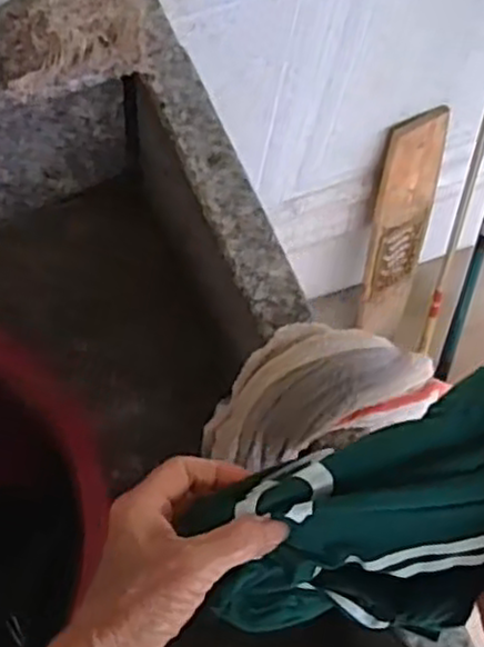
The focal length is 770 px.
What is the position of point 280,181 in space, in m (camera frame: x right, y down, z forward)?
(0.041, -0.161, 0.974)

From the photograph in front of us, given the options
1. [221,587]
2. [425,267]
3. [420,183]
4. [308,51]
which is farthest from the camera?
[425,267]

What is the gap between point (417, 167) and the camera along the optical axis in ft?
3.31

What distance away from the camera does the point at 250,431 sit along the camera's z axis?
1.606 feet

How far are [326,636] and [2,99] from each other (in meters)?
0.50

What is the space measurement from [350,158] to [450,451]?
662 mm

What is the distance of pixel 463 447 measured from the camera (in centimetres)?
38.7

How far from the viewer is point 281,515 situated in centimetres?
37.9

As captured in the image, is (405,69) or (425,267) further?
(425,267)

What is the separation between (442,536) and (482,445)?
48 millimetres

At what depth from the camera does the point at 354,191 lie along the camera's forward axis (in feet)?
3.50

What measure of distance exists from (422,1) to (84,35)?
1.193 ft

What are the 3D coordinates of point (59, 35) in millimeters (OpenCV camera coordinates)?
(-129, -196, 565)

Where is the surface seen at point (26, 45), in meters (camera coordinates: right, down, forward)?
(-0.155, -0.193, 0.572)

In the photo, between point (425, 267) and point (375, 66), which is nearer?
point (375, 66)

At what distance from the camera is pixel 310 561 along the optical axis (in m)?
0.39

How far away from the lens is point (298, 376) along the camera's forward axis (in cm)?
47.1

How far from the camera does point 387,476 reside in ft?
1.27

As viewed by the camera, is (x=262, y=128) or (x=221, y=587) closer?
(x=221, y=587)

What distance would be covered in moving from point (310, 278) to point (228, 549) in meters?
0.90

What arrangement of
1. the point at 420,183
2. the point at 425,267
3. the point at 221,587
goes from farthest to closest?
the point at 425,267 → the point at 420,183 → the point at 221,587

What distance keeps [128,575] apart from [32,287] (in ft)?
1.55

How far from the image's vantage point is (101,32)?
0.58m
